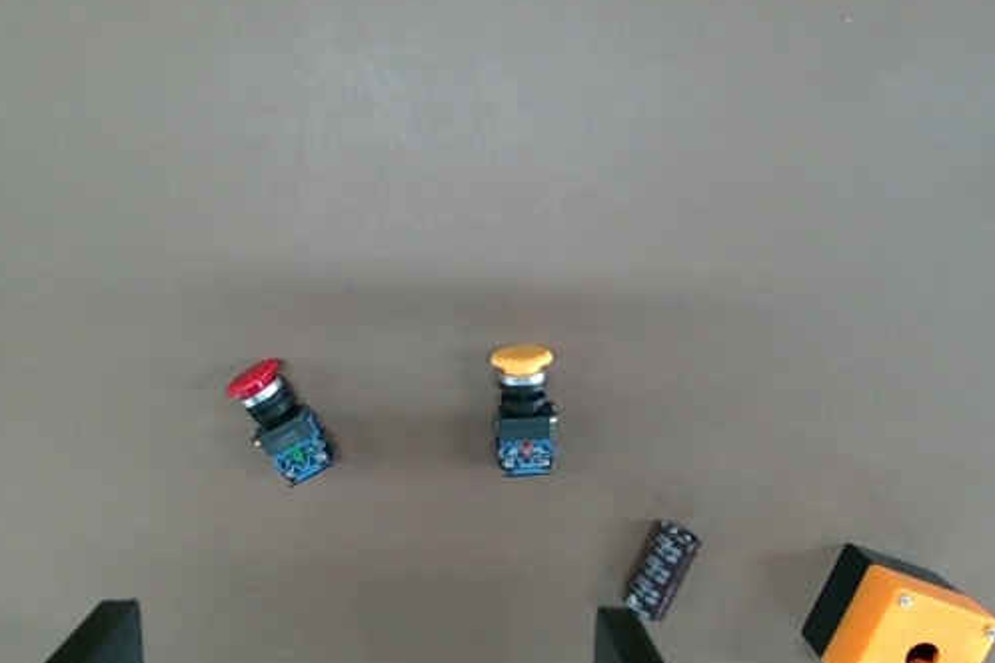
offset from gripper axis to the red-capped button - left by 89 millimetres / up by 4 millimetres
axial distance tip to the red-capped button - 331 millimetres
